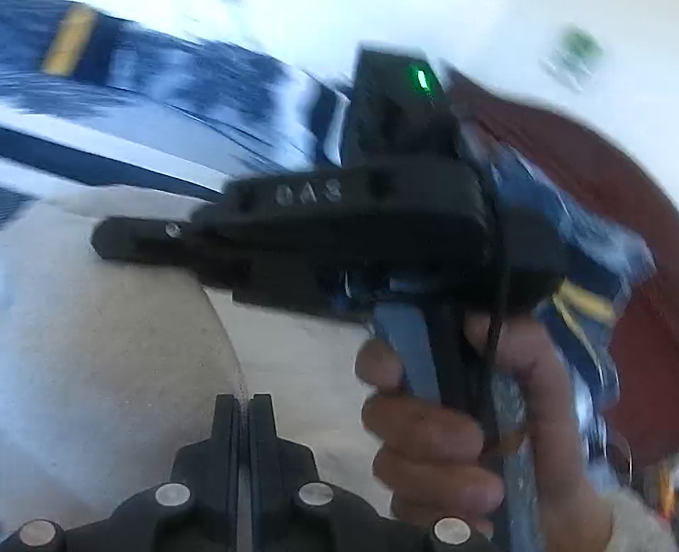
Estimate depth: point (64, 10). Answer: about 67.1 cm
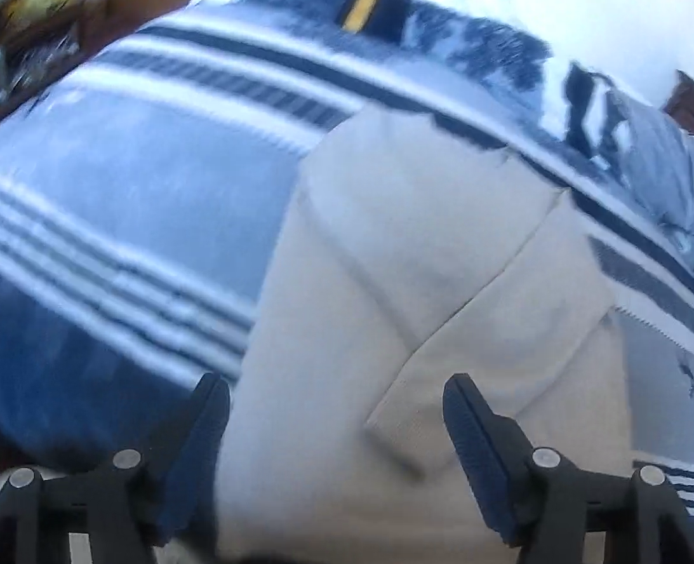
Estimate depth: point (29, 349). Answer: about 23.1 cm
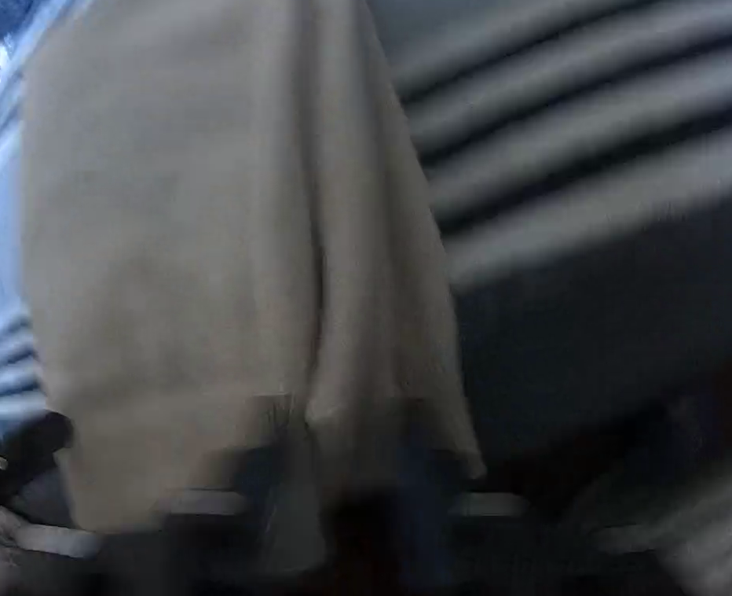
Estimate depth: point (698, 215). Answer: about 10.1 cm
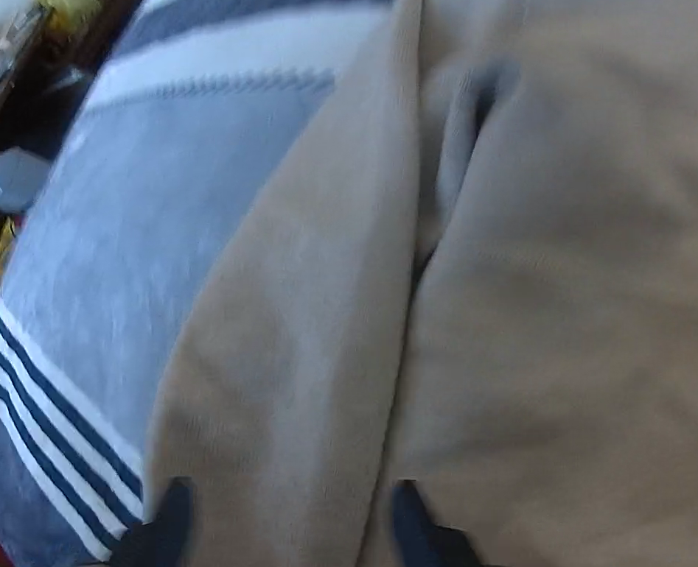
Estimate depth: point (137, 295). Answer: about 23.0 cm
